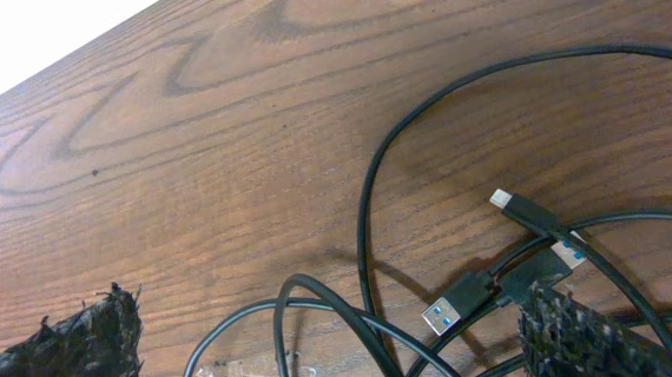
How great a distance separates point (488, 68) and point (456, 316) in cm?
12.4

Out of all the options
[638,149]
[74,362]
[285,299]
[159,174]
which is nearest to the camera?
[74,362]

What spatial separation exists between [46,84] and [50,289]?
209 mm

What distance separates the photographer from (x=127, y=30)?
33.6cm

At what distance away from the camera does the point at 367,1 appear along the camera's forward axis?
0.787 feet

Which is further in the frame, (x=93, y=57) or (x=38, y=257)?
(x=93, y=57)

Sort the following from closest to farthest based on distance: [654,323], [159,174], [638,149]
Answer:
[654,323] → [638,149] → [159,174]

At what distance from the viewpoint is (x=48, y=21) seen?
0.318 meters

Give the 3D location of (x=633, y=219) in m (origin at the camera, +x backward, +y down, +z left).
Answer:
(-0.162, 0.013, -0.124)

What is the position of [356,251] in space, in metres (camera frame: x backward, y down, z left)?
(-0.207, 0.034, -0.011)

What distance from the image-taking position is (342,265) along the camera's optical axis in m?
0.208

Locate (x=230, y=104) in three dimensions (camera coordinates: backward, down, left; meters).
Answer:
(-0.267, -0.059, 0.074)

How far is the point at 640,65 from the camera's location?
174mm

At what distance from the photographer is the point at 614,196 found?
0.547 ft

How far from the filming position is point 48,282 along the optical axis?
30.5cm

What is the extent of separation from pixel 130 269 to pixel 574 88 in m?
0.296

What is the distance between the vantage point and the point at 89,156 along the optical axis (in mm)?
319

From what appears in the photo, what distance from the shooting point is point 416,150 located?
206 mm

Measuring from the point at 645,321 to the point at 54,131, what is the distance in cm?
44.5

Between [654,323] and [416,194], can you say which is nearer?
[654,323]

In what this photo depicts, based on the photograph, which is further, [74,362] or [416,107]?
[416,107]

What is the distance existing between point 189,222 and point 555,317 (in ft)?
0.754

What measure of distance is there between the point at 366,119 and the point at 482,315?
11.9 cm
